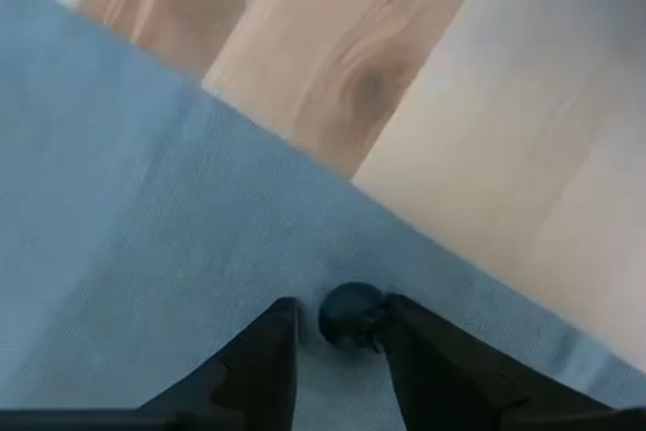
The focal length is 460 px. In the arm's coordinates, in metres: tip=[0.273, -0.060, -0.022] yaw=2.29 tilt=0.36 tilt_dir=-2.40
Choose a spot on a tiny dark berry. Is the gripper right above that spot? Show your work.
Tiny dark berry: pixel (350, 316)
Going straight down, the gripper lands at: (339, 317)
Offset right in the picture ≈ 0.001 m
Offset up in the picture ≈ 0.002 m
Picture right, in the arm's axes = (cos(yaw), sin(yaw)) = (cos(2.29), sin(2.29)) = (-0.659, 0.752)
Picture up, in the arm's axes = (-sin(yaw), cos(yaw)) = (-0.752, -0.659)
Move = offset right × picture right + offset up × picture up = 0.001 × (-0.659, 0.752) + 0.002 × (-0.752, -0.659) = (-0.002, -0.001) m
New position = tip + move = (0.273, -0.060) + (-0.002, -0.001) = (0.271, -0.061) m
Distance to move = √((-0.002)² + (-0.001)²) = 0.002 m
Lined up (within 0.02 m)? 0.002 < 0.02, so yes
